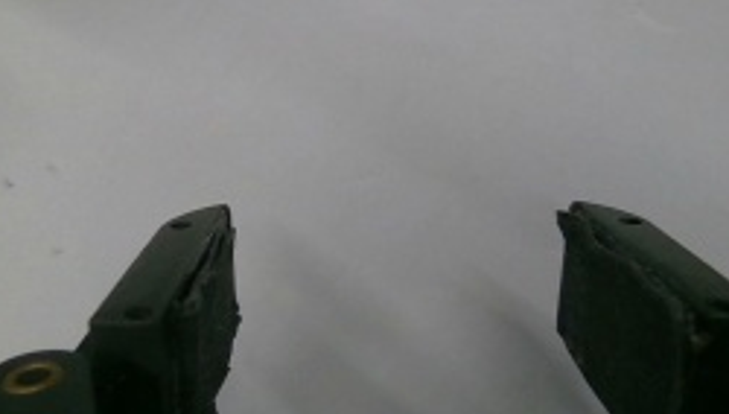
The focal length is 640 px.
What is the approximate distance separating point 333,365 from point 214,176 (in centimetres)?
4.9

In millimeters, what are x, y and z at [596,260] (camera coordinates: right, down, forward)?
(31, 7, 86)

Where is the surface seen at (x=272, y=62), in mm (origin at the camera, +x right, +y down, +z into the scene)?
(-22, -34, 149)

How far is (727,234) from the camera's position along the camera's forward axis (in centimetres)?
12.6

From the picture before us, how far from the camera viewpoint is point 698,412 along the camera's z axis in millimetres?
69

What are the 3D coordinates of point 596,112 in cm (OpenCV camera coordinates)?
(5.0, -2.1, 13.9)

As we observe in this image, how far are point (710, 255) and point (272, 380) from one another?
0.087 m

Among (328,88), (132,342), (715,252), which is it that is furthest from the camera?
(328,88)

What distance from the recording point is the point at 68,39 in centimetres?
15.5

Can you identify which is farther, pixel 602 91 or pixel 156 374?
pixel 602 91

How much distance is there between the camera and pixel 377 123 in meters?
0.140

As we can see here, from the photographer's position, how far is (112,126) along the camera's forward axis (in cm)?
14.3

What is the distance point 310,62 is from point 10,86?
7.3cm

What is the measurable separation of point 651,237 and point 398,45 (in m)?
0.083

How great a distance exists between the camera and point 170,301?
0.069 metres

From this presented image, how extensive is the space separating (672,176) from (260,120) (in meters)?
0.088

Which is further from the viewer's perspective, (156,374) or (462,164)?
(462,164)

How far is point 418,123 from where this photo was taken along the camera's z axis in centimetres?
14.0

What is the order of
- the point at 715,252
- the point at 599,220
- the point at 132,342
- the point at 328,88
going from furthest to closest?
the point at 328,88 > the point at 715,252 > the point at 599,220 > the point at 132,342

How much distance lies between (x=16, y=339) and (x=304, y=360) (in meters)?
0.057

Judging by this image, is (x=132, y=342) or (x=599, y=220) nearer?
(x=132, y=342)

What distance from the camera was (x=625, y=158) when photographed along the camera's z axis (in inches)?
5.28

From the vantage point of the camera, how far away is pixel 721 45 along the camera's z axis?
0.146 m
